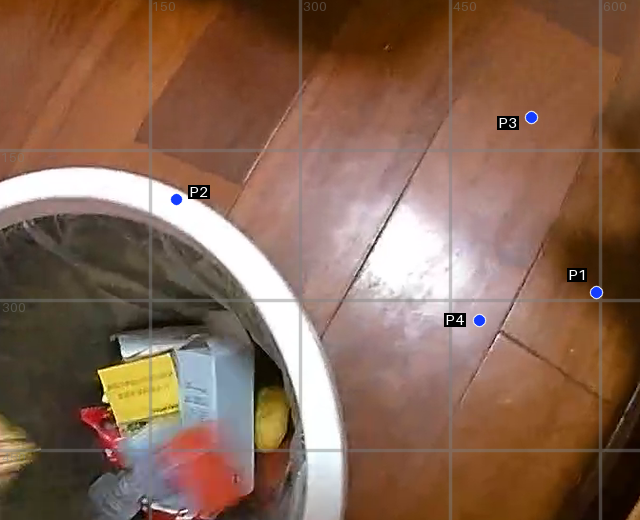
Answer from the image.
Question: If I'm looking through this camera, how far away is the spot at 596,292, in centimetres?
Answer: 44.1

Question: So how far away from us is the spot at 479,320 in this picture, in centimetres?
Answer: 44.7

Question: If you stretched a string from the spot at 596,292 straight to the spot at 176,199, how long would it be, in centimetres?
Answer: 35.9

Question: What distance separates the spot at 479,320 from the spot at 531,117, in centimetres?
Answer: 18.5

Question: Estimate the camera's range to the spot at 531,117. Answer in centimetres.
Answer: 47.8

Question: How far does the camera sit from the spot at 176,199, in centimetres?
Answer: 21.2

